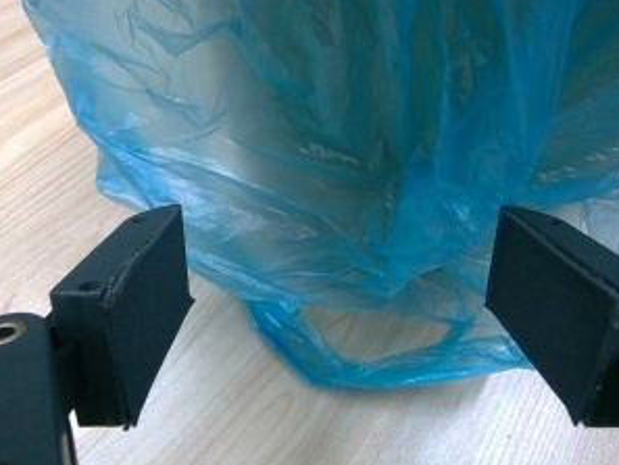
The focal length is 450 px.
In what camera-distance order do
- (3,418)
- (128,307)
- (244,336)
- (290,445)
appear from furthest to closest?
(244,336) → (290,445) → (128,307) → (3,418)

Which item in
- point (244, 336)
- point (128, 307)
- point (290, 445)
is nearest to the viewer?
point (128, 307)

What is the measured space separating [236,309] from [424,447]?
9.9 cm

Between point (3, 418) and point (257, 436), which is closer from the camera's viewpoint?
point (3, 418)

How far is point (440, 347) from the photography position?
19.9 cm

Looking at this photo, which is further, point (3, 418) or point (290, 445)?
point (290, 445)

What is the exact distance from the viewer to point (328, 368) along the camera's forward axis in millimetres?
196

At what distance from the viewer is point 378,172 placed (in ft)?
0.396

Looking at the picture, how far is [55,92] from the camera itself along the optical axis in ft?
0.976

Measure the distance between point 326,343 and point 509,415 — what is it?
8.2cm

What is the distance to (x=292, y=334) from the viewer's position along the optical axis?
20.4cm

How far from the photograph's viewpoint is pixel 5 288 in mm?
215

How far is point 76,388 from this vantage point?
0.071 meters

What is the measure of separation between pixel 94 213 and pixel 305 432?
15.7 centimetres

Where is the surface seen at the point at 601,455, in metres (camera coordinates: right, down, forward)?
(0.116, 0.089, 0.181)

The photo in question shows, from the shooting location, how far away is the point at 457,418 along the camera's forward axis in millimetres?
187

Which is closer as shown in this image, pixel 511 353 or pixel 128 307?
pixel 128 307

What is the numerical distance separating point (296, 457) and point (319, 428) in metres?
0.014

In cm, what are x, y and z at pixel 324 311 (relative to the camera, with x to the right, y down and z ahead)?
(0.7, 3.7, 21.1)

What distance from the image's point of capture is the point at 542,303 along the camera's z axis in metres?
0.085

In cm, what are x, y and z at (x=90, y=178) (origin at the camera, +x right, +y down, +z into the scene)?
(-12.4, -3.1, 25.5)

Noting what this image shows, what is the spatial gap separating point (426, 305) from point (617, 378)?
0.122 metres

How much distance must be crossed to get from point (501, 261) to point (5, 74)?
34.6 cm
